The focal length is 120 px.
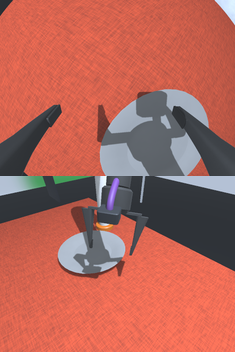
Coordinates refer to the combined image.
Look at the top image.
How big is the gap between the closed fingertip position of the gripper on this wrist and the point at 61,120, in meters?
0.163

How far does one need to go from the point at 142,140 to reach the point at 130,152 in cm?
3.7

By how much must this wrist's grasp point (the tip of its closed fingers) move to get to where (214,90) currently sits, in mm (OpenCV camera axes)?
(266, -14, 137)

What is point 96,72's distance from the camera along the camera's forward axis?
8.54 inches

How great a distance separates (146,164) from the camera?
216 millimetres

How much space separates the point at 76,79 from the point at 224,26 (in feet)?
1.731

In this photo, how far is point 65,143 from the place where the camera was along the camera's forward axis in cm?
20.9

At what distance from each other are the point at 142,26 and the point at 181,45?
10.2 centimetres

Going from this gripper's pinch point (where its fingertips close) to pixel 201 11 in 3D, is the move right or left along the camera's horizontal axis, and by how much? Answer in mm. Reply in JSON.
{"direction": "right", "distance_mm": 272}

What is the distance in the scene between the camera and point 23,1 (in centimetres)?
20.4

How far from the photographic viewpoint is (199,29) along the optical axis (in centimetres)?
23.9

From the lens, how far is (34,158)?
0.657 feet

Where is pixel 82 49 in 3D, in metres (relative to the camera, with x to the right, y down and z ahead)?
(-0.070, -0.077, 0.216)

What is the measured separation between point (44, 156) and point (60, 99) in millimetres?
154

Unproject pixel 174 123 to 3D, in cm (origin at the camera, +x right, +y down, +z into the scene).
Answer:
(12.2, 7.8, 22.2)

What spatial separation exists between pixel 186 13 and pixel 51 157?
1.690 feet

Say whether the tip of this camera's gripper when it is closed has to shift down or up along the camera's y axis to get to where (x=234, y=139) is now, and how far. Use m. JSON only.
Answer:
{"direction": "down", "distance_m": 0.179}

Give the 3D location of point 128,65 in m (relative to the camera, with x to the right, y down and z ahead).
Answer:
(0.022, -0.045, 0.222)

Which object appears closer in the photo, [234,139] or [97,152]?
[97,152]

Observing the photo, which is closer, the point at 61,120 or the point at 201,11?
the point at 61,120

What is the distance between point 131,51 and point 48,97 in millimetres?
195

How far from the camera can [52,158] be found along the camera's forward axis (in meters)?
0.205

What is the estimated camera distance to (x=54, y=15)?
212mm

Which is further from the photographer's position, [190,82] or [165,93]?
[190,82]

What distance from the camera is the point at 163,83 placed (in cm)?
22.6
